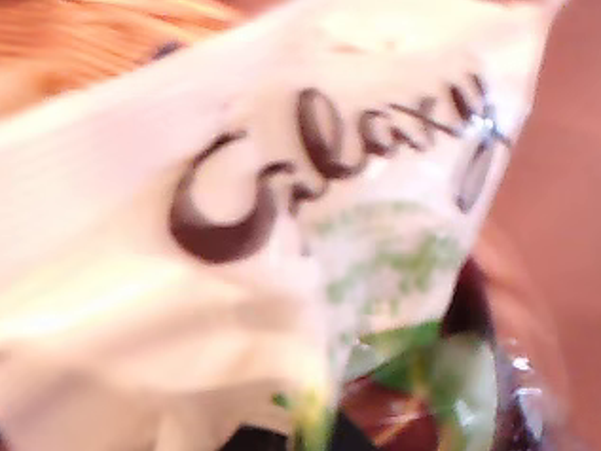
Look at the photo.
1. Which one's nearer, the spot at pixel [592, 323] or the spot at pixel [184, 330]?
spot at pixel [184, 330]
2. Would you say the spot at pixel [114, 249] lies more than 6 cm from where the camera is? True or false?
true
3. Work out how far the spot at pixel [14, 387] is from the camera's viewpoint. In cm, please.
10.2
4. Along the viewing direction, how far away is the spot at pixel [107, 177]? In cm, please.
10.3
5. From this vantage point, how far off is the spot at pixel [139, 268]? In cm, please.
10.3
